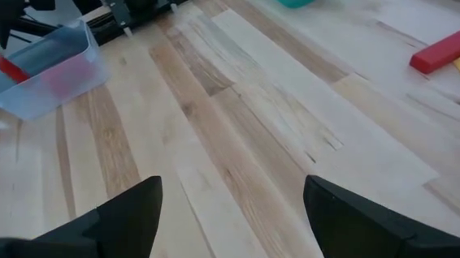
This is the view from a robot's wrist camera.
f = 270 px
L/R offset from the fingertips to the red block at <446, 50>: right: 26.0 cm
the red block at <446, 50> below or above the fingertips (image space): above
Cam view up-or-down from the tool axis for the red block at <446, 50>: up
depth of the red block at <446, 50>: 29.8 cm
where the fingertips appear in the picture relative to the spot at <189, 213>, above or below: above
